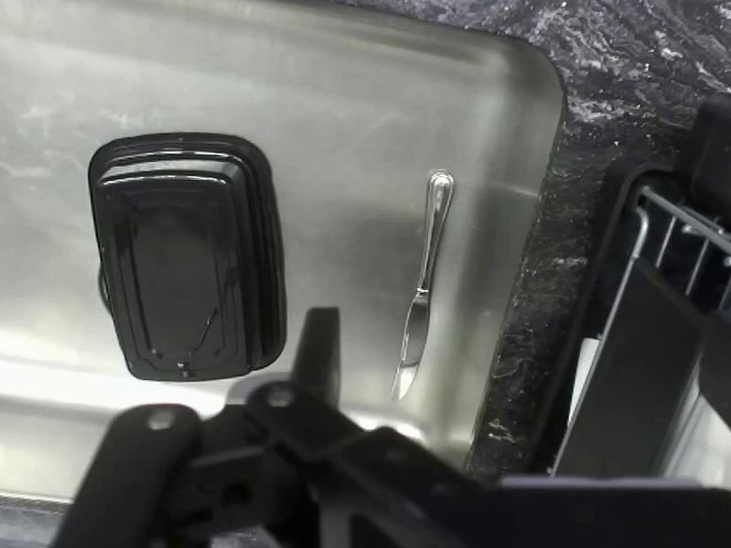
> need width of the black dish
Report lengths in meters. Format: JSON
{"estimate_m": 0.149}
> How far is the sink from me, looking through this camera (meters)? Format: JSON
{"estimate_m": 0.530}
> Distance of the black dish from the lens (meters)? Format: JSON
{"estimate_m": 0.552}
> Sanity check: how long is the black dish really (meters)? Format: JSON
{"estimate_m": 0.220}
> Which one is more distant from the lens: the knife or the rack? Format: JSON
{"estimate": "knife"}
